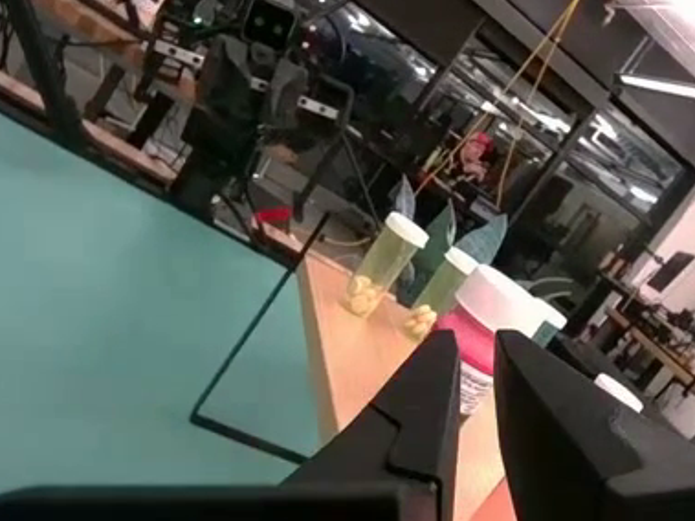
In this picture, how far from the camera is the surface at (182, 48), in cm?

56.4 cm

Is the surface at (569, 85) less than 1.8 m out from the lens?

Nope

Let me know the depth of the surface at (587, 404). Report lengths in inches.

2.9 in

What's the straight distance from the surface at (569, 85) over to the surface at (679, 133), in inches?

36.5 in

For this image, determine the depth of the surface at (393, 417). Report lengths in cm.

7.2 cm

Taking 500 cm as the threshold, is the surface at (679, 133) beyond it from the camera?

Nope

